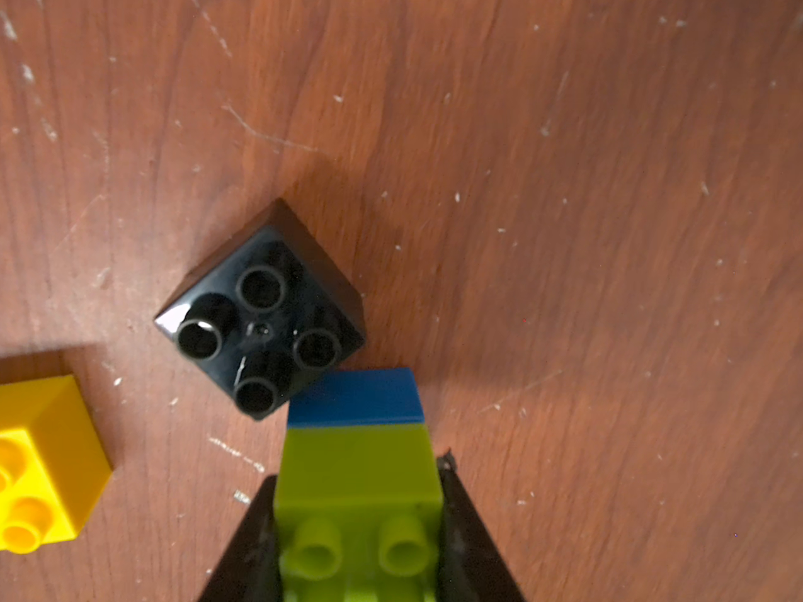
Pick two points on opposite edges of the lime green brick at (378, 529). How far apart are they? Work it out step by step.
Physical size ~ 2.9 cm
Opposite edges: (279, 533), (439, 528)
Size in the image = sqrt((439 - 279)**2 + (533 - 528)**2) = 160 px
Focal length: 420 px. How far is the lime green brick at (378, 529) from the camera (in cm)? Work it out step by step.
Distance from the camera = focal length * physical size / size in the image = 420 * 2.9 / 160 = 7.6 cm
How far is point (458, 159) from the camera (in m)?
0.091
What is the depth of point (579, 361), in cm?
11.1
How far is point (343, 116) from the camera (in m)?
0.086
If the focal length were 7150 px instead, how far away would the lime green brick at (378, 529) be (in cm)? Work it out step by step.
Distance from the camera = focal length * physical size / size in the image = 7150 * 2.9 / 160 = 129.6 cm
